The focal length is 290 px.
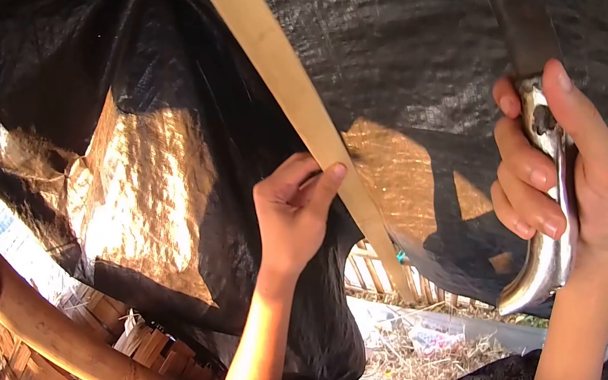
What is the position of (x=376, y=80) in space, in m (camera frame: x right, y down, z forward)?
(0.121, -0.190, 0.463)

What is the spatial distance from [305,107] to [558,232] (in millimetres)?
181

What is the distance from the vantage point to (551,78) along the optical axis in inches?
2.74

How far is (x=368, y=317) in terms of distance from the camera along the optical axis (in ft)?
4.309

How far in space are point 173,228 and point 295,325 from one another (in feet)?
1.083

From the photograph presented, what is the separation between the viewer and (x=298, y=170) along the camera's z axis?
0.254 meters

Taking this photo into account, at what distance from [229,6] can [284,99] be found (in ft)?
0.259

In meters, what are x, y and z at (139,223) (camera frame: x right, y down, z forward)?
(-0.317, 0.057, 0.490)

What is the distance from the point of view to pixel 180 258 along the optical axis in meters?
0.502

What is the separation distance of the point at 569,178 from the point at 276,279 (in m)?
0.236

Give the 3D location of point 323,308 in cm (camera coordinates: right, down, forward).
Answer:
(4.3, 28.6, 66.6)

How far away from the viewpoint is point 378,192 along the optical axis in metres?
0.630

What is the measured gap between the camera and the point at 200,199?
490mm

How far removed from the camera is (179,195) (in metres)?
0.487

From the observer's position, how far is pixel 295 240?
0.244 meters

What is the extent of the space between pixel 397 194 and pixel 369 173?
79 mm

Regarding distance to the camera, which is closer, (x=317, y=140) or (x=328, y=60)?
(x=317, y=140)

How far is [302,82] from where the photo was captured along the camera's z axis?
19.4cm

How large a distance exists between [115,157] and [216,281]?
1.011ft
